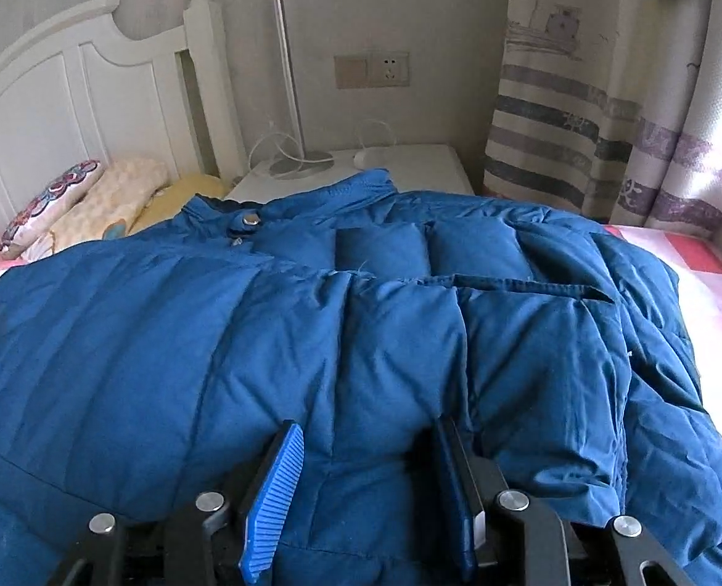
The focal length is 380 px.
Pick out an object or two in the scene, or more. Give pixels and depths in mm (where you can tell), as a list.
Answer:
- striped curtain [598, 114]: 426 mm
- white nightstand [433, 169]: 755 mm
- white headboard [74, 96]
- large blue padded jacket [320, 349]: 132 mm

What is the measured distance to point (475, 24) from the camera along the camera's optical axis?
2.284 feet

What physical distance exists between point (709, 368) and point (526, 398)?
0.158 metres

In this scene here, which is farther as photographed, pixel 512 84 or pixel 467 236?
pixel 512 84

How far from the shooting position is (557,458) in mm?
92

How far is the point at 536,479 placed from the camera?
90mm

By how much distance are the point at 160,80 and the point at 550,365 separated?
41.45 inches

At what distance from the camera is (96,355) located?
13.7 cm

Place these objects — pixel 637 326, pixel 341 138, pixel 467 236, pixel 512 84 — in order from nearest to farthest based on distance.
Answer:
pixel 637 326 → pixel 467 236 → pixel 512 84 → pixel 341 138

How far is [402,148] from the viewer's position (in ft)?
2.851

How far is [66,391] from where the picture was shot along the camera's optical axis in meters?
0.122

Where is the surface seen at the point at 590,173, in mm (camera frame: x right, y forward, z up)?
(316, 446, 178)

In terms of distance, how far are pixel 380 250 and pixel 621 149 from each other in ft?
1.305

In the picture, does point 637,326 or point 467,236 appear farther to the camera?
point 467,236

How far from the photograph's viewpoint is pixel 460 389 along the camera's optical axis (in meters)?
0.115

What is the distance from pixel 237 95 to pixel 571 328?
0.966 metres

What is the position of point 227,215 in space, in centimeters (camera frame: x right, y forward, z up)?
(-10.6, 28.8, 6.3)

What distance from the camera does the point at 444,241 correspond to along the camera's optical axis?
223 millimetres
